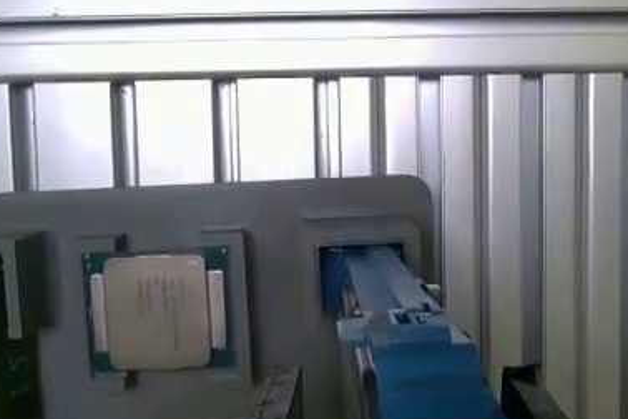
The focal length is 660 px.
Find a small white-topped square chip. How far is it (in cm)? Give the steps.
Position in the image: (153, 293)
Endpoints: (153, 255), (160, 369)
Size in the image = √((160 − 153)² + (369 − 255)²) = 114 px
Actual size ≈ 4.3 cm
Depth = focal length × actual size / size in the image = 660 × 4.3 / 114 = 24.9 cm
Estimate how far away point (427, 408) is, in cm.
11.5
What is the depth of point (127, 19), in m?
0.258
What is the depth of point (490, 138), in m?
0.260
